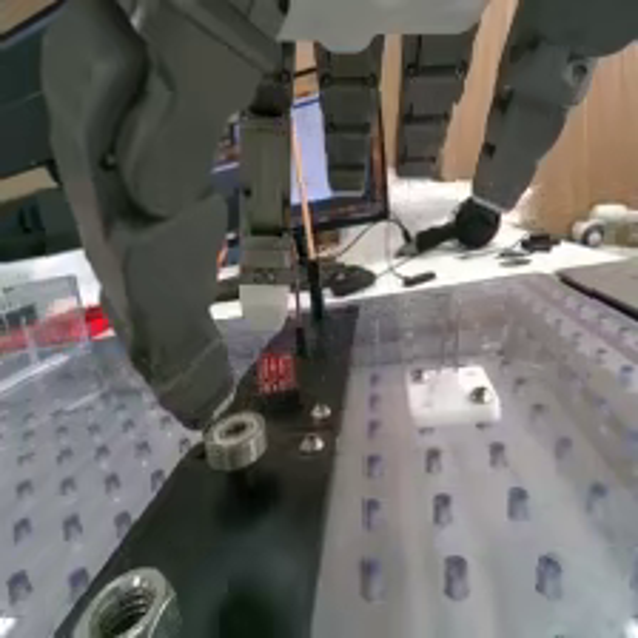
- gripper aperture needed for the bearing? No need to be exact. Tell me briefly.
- Best guess: 23 millimeters.
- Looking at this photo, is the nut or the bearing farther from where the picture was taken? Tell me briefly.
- That's the bearing.
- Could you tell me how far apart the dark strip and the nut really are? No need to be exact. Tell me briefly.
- I get 60 millimeters.
